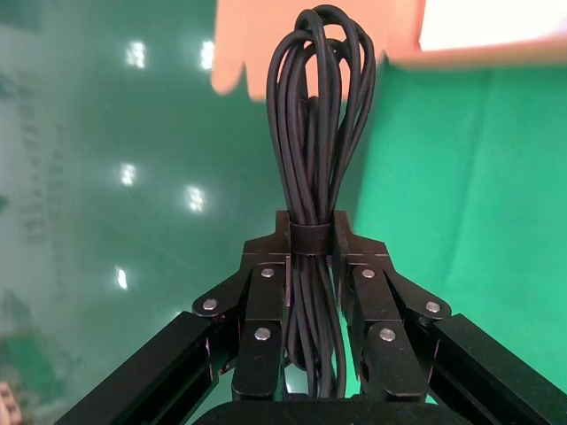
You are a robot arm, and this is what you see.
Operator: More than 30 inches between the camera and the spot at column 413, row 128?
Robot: Nope.
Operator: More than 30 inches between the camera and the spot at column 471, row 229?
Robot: Nope.
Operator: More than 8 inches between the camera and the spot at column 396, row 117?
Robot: Yep.
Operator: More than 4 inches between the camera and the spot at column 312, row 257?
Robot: Yep.
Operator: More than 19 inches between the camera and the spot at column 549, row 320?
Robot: Nope.
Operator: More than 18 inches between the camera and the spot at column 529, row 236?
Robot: Nope.
